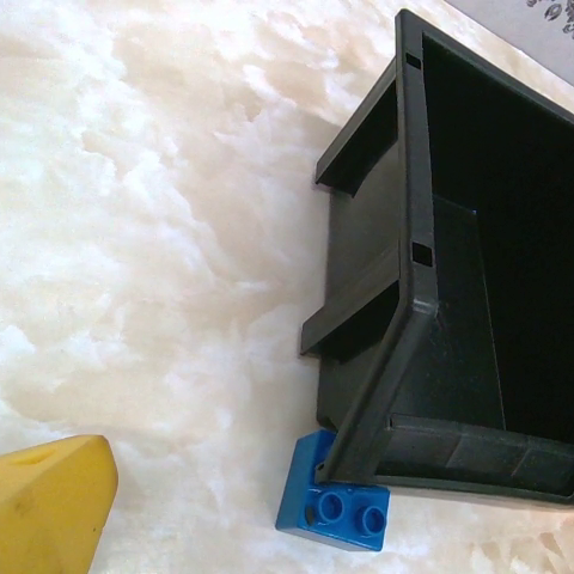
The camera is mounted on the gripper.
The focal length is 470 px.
To put the blue lego located at (x=337, y=514) where the black plastic bin located at (x=481, y=334) is, should it go right or left in the photo?
right
To get to the black plastic bin located at (x=481, y=334), which way along the depth axis does the blue lego located at (x=337, y=514) move, closer to the camera or farther from it?
farther
Which way, up or down in the image, would the black plastic bin located at (x=481, y=334) have to slide to end up at the blue lego located at (x=337, y=514)?
down
